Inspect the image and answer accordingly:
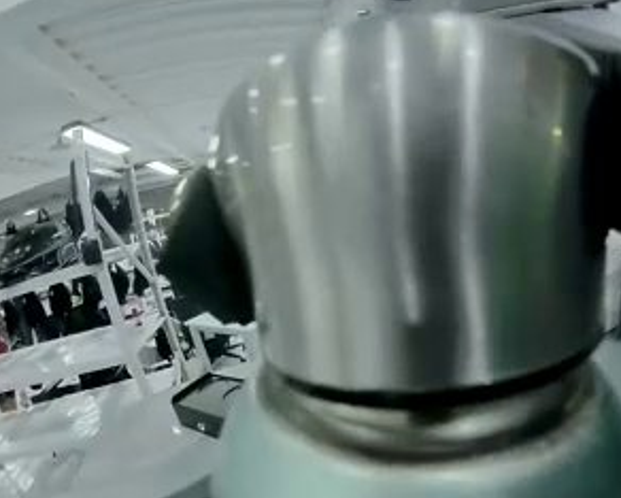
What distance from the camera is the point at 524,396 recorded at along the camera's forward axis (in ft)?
0.180

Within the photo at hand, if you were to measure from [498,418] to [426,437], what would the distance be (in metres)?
0.017

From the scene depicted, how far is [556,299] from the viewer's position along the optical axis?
0.056 m

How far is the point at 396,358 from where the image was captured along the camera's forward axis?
0.064m

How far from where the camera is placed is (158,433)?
0.783 m

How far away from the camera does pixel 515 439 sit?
0.053m

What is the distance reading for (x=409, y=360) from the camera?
0.206ft

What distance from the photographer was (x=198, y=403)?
2.471ft

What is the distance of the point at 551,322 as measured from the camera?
55mm

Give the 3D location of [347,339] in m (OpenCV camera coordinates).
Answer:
(0.008, 0.020, 0.069)

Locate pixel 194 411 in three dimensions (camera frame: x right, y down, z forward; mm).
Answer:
(-292, 370, 730)

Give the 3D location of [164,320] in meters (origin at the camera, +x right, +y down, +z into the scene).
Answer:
(-0.923, 0.420, 2.035)

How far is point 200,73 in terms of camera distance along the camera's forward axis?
9.942ft
